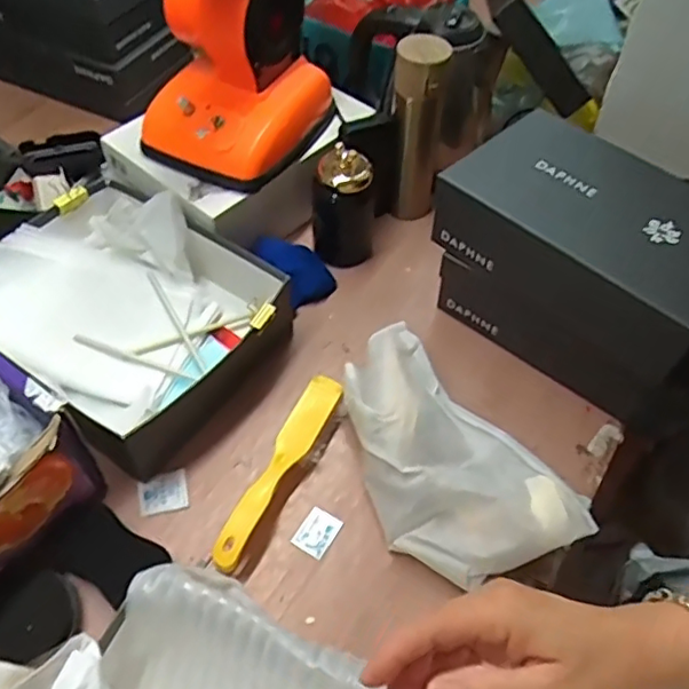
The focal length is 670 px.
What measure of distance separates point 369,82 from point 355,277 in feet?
0.973

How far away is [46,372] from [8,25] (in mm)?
625

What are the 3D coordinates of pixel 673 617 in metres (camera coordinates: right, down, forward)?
(0.167, 0.138, 0.341)

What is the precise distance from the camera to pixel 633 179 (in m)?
0.690

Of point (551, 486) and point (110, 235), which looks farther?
point (110, 235)

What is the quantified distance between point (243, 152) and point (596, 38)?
684mm

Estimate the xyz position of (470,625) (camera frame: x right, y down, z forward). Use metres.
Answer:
(0.060, 0.133, 0.319)

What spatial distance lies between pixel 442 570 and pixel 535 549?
8.8 centimetres

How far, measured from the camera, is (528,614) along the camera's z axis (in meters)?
0.322

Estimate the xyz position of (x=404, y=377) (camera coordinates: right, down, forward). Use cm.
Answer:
(6.2, 3.4, 69.1)

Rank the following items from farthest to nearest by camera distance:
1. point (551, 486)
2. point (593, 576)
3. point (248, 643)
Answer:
point (593, 576), point (551, 486), point (248, 643)

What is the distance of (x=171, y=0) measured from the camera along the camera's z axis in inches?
29.99

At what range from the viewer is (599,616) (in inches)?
13.21

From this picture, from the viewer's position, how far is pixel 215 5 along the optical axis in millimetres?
734

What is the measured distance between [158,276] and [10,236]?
17.0cm

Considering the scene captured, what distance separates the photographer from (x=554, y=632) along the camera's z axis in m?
0.319

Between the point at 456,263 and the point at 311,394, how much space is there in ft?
0.732

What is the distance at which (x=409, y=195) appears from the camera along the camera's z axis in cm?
90.5

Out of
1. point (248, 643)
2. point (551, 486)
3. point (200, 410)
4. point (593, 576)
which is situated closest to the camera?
point (248, 643)

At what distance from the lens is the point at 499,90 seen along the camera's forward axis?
41.24 inches

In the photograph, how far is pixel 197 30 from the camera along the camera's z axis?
0.770 metres

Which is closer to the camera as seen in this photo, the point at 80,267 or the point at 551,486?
the point at 551,486
